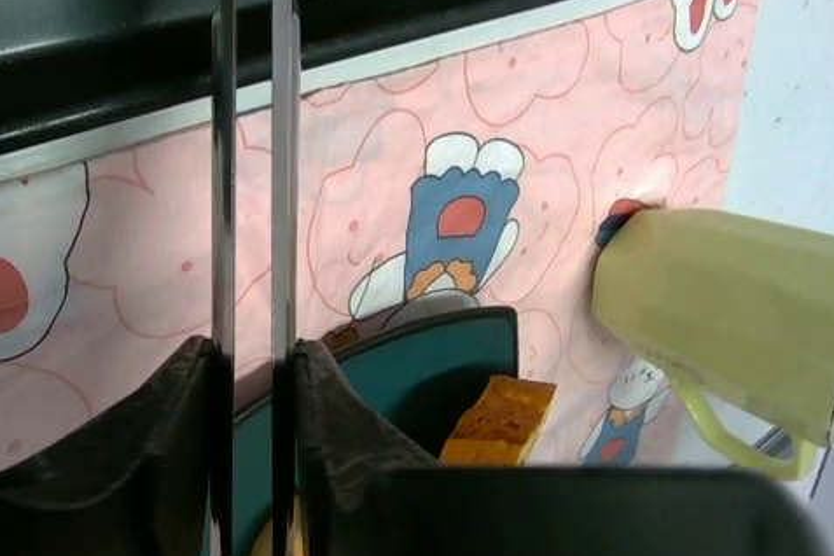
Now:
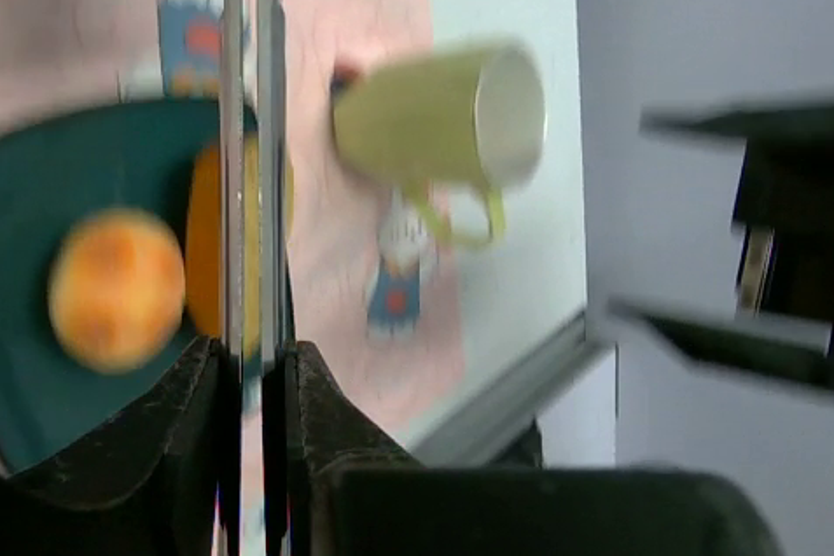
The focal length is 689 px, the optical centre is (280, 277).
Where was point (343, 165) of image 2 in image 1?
[592, 322]
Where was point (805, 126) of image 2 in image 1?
out of view
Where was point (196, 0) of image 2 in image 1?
[462, 164]
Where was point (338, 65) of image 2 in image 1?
[616, 202]
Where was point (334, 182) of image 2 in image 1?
[578, 340]
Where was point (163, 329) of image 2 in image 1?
out of view
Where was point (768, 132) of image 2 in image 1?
out of view
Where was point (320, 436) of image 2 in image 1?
on the gripper
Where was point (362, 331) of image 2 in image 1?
hidden
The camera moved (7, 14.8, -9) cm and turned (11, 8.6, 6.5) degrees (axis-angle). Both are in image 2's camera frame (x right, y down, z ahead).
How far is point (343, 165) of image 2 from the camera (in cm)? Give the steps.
Match in image 1: (592, 322)
Lens distortion: small
Corrected for the turn = (592, 322) rotated by (-11, -8.6, -6.5) degrees = (491, 422)
Shift in y = 422 − 165 = 257 px
Pixels from centre = 422 − 277 = 145 px
Depth = (focal length × move down − pixels from centre × move ahead) / shift = (689 × 14.8 − 145 × (-9)) / 257 = (10197.2 − (-1305)) / 257 = 11502.2 / 257 = 44.8 cm
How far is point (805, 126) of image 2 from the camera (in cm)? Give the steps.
Match in image 1: out of view, so can't triangulate
Depth ≈ 27.4 cm
